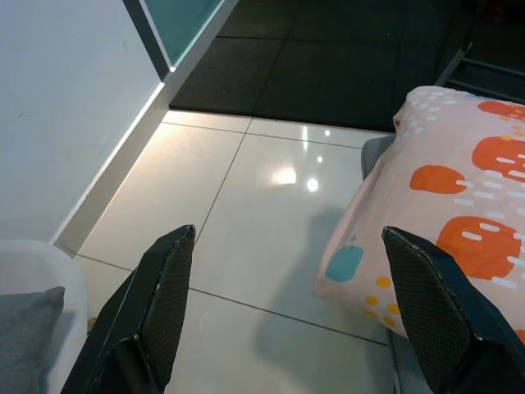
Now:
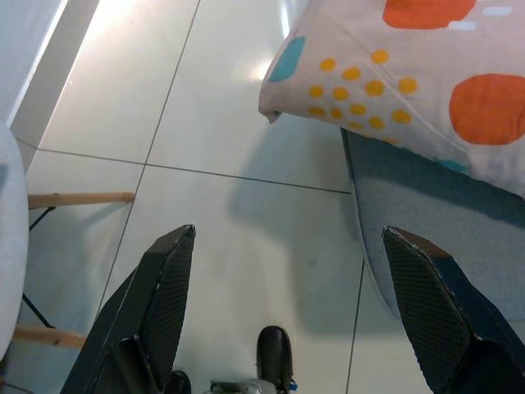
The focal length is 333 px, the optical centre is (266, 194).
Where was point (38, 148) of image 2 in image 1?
[78, 253]
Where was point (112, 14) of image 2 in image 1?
[166, 139]
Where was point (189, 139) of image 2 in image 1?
[222, 265]
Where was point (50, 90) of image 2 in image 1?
[100, 201]
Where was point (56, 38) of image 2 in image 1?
[116, 158]
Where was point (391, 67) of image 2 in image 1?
hidden
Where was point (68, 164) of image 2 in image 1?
[103, 274]
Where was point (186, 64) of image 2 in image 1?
[227, 192]
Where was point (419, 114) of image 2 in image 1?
hidden
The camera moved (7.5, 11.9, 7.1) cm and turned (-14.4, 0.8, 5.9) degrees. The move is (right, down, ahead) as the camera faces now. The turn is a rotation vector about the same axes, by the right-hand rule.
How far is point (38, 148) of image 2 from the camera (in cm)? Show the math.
Match in image 1: (78, 253)
Lens distortion: small
With the camera's turn undone = (78, 253) rotated by (14.4, -0.8, -5.9) degrees = (78, 188)
Parallax in x = 78 - 38 = 40 px
Pixels from centre = 78 - 266 = -188 px
Depth = (focal length × move right - pixels from centre × move ahead) / parallax = (333 × 7.5 - (-188) × 7.1) / 40 = (2497.5 - (-1334.8)) / 40 = 3832.3 / 40 = 95.8 cm
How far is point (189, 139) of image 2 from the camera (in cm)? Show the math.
Match in image 1: (222, 265)
Lens distortion: small
With the camera's turn undone = (222, 265) rotated by (14.4, -0.8, -5.9) degrees = (221, 185)
Parallax in y = 185 - 139 = 46 px
Pixels from centre = 185 - 194 = -9 px
Depth = (focal length × move down - pixels from centre × move ahead) / parallax = (333 × 11.9 - (-9) × 7.1) / 46 = (3962.7 - (-63.9)) / 46 = 4026.6 / 46 = 87.5 cm
